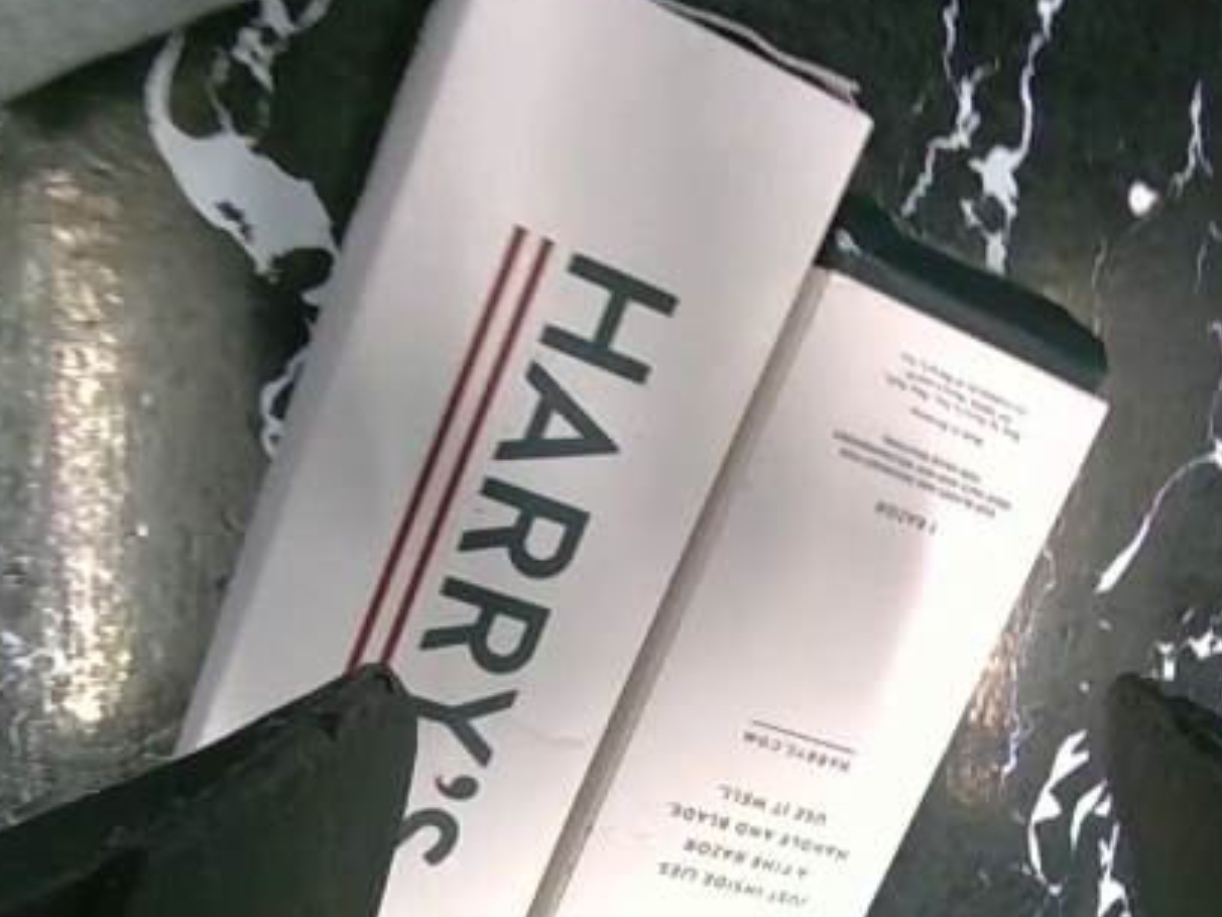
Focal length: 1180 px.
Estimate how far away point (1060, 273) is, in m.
0.224
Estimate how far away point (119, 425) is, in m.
0.182
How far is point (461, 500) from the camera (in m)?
0.166
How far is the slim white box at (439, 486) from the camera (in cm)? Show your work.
Real size: about 5.8 cm
Endpoints: (292, 422), (666, 586)
Size in pixels = sqrt((666 - 292)^2 + (586 - 422)^2) = 408 px
Depth = focal length * real size / size in pixels = 1180 * 5.8 / 408 = 16.8 cm
